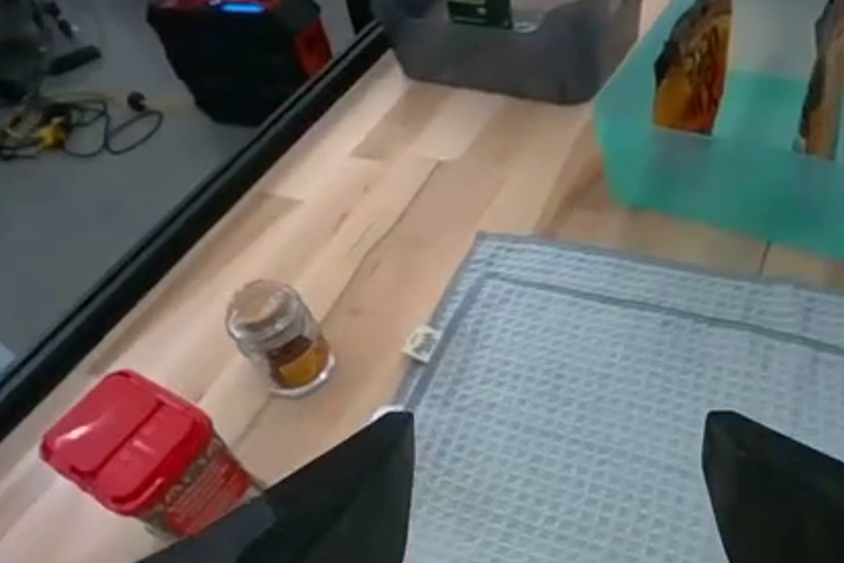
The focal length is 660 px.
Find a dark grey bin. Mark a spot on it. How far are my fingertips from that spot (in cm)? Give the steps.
Where the fingertips would meet: at (562, 437), depth ≈ 11.0 cm
Dark grey bin: at (547, 60), depth ≈ 47.6 cm
Forward = object depth - fingertip depth = 47.6 - 11.0 = 36.6 cm
Right of the fingertips ≈ 2.3 cm
Down from the fingertips ≈ -20.8 cm
Straight-line distance = √(forward² + right² + down²) = √(36.6² + 2.3² + (-20.8)²) = 42.2 cm
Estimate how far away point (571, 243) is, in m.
0.40
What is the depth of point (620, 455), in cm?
30.8
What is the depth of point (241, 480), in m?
0.29
